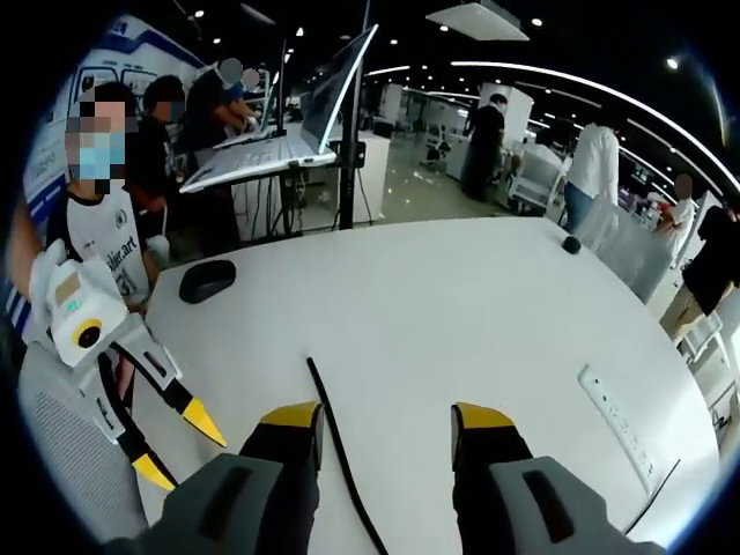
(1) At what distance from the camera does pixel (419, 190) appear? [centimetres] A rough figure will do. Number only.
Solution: 306
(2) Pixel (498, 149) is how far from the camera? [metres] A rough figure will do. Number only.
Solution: 2.69
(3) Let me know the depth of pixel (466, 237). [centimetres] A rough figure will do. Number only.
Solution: 51
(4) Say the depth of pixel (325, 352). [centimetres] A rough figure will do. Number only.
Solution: 27
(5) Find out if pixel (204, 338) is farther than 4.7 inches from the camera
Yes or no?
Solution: yes
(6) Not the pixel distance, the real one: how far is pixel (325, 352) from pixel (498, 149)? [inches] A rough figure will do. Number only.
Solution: 140
